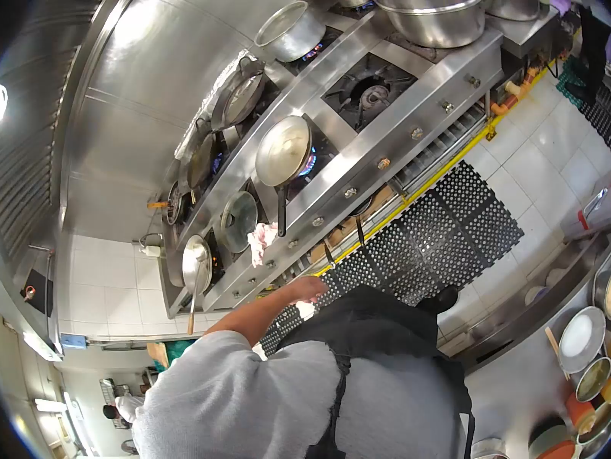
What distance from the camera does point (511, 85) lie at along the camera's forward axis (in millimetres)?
763

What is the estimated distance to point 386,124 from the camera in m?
0.697

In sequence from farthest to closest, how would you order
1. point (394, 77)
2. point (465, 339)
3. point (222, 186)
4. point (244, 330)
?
1. point (222, 186)
2. point (465, 339)
3. point (394, 77)
4. point (244, 330)

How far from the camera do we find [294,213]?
90.0 centimetres

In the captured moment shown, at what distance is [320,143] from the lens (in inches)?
34.10

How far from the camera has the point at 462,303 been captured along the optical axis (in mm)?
1074

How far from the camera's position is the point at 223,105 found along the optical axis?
1.063 m

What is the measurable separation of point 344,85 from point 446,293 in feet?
3.893

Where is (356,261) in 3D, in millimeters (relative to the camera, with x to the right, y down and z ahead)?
(340, 214, 1535)

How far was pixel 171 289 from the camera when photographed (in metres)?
1.708

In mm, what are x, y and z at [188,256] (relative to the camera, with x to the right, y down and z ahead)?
(-700, 164, 1277)

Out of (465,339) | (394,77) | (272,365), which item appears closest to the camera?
(272,365)

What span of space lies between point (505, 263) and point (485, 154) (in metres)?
0.653

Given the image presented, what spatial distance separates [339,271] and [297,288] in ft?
3.437

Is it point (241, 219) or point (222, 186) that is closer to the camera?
point (241, 219)

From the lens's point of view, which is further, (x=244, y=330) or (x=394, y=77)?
(x=394, y=77)

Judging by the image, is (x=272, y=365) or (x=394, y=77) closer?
(x=272, y=365)

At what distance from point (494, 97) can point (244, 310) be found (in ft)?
5.008

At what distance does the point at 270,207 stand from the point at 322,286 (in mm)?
506

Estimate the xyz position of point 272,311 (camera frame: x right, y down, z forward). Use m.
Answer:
(-0.075, 0.183, 0.499)

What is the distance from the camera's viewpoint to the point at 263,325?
17.82 inches

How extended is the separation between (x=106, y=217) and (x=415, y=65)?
2.386 meters

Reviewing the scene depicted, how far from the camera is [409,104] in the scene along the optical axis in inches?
26.80
